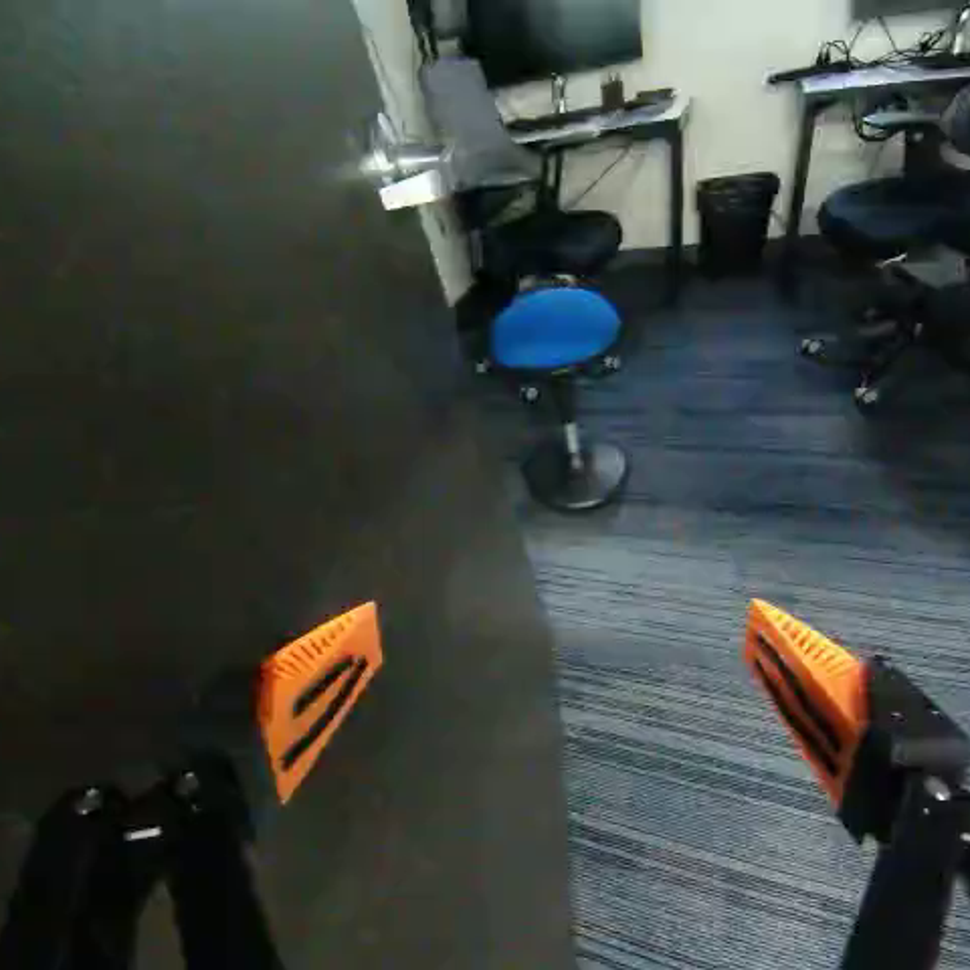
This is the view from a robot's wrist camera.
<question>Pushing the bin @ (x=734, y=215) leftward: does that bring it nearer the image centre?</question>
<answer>yes</answer>
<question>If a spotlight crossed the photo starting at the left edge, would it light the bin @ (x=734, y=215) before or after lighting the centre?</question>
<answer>after</answer>
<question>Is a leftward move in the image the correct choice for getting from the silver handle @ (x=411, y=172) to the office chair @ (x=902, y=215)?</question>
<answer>no</answer>
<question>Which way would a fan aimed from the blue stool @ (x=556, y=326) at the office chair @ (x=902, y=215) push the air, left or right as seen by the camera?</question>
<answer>right</answer>
